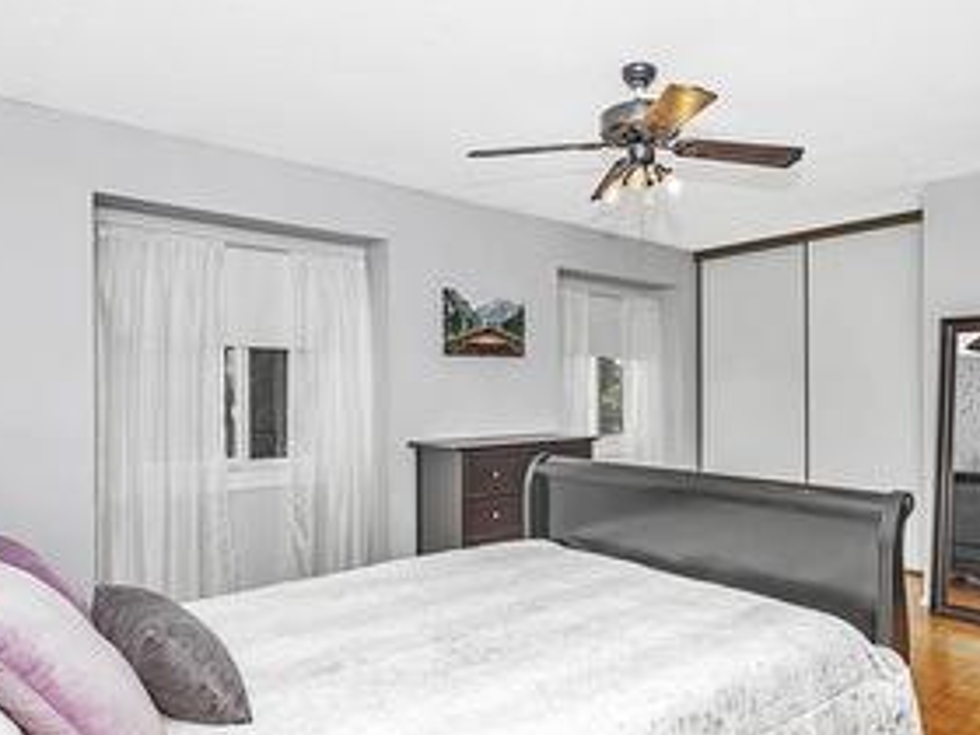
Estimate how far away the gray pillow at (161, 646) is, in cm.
146.9
